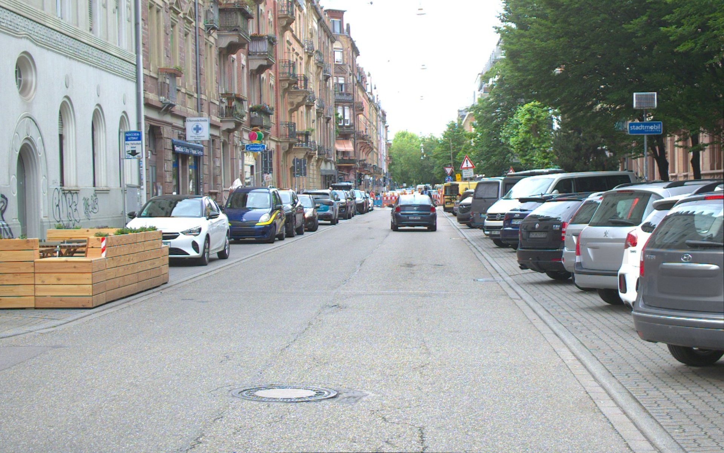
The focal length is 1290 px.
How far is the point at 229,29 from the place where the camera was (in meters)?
52.7

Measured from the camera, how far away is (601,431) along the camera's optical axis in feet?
27.9

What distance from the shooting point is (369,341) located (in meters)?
13.2

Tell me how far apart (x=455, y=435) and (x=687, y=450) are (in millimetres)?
1445

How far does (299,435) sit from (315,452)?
55 centimetres

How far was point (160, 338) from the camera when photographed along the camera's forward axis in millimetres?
13432

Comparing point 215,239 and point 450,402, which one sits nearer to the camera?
point 450,402

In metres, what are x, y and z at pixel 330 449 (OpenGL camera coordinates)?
(-0.18, -1.37, -7.82)

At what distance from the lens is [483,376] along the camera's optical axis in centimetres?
1095

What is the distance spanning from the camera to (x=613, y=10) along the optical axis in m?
34.3

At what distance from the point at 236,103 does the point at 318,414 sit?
4681 cm

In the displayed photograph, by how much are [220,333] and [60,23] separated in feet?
55.4

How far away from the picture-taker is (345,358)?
11.9m

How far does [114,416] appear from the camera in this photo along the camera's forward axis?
872 cm

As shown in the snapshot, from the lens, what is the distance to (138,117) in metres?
36.6

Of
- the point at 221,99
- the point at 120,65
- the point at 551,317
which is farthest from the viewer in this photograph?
the point at 221,99

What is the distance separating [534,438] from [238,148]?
47.6 meters

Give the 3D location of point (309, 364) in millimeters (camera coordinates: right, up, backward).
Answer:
(-441, -1243, -11318)

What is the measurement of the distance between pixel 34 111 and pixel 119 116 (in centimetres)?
731

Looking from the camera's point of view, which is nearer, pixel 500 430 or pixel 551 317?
pixel 500 430

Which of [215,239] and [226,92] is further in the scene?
[226,92]

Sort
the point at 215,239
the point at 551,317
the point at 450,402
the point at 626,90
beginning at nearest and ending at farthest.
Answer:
the point at 450,402 → the point at 551,317 → the point at 215,239 → the point at 626,90

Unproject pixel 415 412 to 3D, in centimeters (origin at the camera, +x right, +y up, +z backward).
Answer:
(40, -133, -909)
